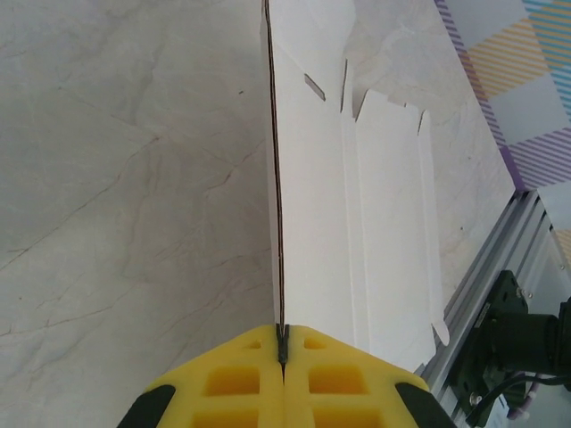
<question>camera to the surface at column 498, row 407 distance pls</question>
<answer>I'd estimate 40.5 cm.</answer>
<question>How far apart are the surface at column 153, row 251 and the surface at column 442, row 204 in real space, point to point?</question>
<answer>I get 33.6 cm.</answer>
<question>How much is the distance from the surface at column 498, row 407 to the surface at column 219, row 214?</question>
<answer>roughly 40.7 cm</answer>
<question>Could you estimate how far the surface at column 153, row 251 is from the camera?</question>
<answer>About 21.1 cm.</answer>
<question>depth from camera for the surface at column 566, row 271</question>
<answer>Around 61.1 cm.</answer>
